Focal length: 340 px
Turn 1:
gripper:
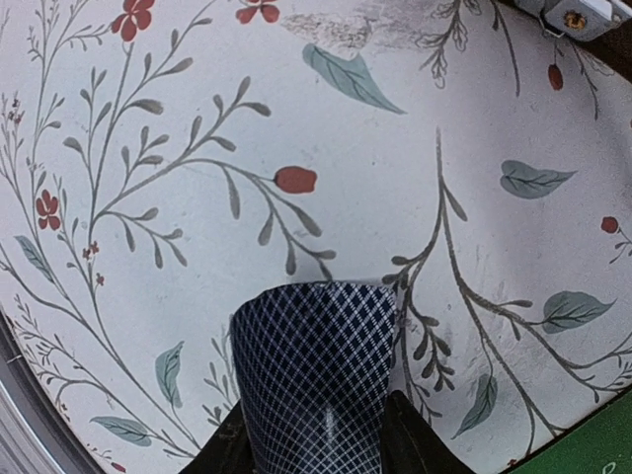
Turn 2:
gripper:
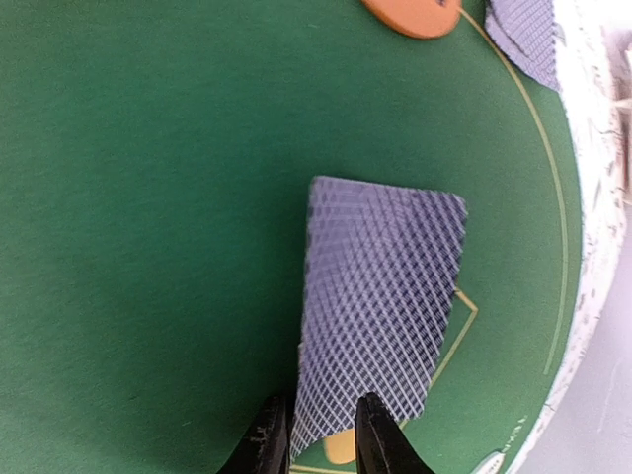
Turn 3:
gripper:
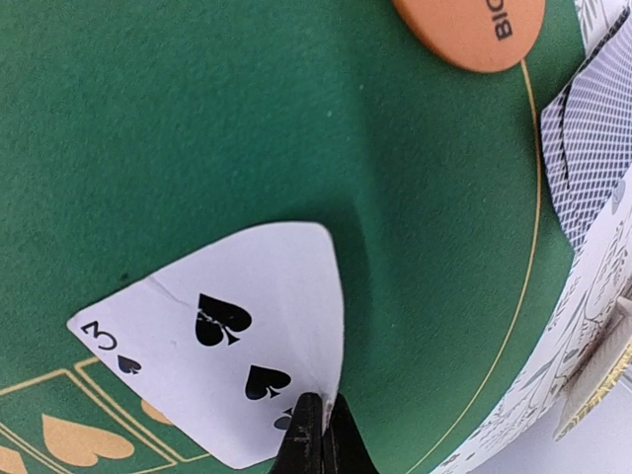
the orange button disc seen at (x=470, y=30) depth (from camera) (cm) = 5.5
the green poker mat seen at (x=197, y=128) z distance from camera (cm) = 5.1
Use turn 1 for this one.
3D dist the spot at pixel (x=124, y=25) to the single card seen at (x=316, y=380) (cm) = 12.4
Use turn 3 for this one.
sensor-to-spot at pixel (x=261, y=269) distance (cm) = 6.5
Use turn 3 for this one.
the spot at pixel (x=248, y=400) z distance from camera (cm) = 8.0
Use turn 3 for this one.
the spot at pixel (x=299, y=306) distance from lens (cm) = 7.2
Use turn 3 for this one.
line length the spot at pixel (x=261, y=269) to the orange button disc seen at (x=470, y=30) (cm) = 6.5
